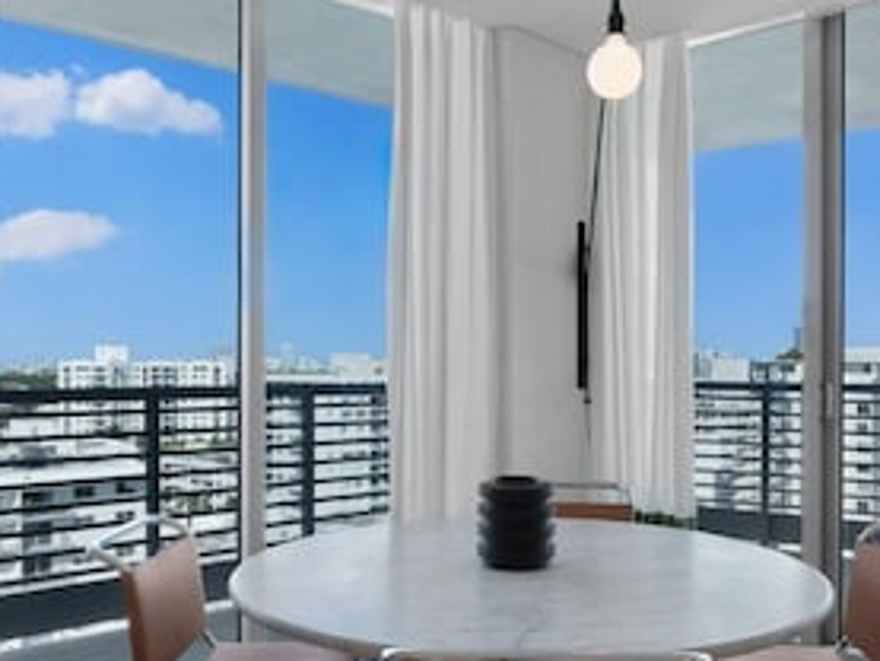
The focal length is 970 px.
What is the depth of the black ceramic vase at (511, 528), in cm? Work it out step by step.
Edges: (515, 474), (515, 571)
Actual size ~ 21.7 cm
Size in the image = 571 - 474 = 97 px
Depth = focal length * actual size / size in the image = 970 * 21.7 / 97 = 217.0 cm
